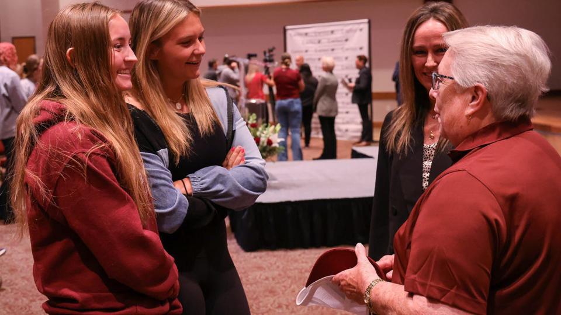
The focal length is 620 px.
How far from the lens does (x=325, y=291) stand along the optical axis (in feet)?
5.24

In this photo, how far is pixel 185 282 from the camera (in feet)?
5.62

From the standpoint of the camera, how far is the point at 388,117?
2184mm

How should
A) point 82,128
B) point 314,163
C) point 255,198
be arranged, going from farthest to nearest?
point 314,163 > point 255,198 > point 82,128

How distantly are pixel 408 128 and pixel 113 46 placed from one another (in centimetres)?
101

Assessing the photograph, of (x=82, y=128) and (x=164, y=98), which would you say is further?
(x=164, y=98)

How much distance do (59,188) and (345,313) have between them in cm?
267

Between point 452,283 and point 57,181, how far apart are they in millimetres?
818

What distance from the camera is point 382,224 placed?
2186mm

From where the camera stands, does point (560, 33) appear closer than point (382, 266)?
No

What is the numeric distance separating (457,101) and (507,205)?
259mm

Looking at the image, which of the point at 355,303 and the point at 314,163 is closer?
the point at 355,303

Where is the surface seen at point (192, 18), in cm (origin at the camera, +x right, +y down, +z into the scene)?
(-27, -42, 188)

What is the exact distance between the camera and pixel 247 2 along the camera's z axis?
492 inches

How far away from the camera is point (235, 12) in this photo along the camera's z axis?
43.1 ft

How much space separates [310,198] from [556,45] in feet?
36.9

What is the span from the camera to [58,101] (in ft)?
4.48

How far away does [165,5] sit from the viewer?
1822mm

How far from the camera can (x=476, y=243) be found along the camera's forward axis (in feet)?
3.58

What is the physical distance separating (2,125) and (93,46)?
469 cm

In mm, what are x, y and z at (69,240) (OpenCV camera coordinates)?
(-452, 179, 1323)

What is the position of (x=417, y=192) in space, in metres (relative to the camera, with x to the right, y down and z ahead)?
(0.44, 0.11, 1.96)

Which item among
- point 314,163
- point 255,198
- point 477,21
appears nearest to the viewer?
point 255,198
